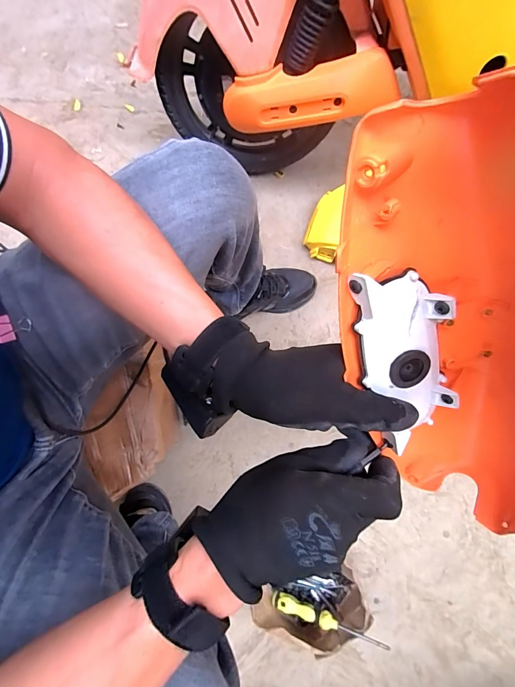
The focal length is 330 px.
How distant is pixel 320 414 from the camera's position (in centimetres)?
21.4

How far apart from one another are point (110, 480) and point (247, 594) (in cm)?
37.6

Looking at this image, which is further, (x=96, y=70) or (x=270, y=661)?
(x=96, y=70)

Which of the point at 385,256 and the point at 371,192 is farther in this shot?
the point at 385,256

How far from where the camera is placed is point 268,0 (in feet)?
1.663

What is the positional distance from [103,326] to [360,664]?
792 mm

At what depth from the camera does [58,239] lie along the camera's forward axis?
0.243 m

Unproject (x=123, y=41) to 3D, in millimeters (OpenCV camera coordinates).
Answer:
(-381, -861, 946)

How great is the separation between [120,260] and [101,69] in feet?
3.350

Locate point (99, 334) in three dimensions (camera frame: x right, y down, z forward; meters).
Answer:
(-0.175, -0.010, 0.366)

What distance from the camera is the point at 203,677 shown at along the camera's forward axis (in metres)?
0.259

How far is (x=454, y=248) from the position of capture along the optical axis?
0.676 ft

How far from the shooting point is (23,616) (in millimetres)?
278

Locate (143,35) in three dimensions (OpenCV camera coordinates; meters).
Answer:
(-0.199, -0.536, 0.578)

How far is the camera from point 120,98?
2.940ft

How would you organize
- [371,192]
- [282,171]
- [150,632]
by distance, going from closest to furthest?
[371,192] < [150,632] < [282,171]

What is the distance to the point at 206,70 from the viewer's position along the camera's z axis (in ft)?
2.083

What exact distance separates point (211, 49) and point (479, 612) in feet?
3.915

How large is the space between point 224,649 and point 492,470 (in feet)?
0.955

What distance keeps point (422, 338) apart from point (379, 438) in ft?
0.322

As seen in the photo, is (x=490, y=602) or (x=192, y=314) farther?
(x=490, y=602)

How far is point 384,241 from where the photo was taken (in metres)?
0.196

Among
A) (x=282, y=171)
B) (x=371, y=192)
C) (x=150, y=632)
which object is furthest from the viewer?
(x=282, y=171)
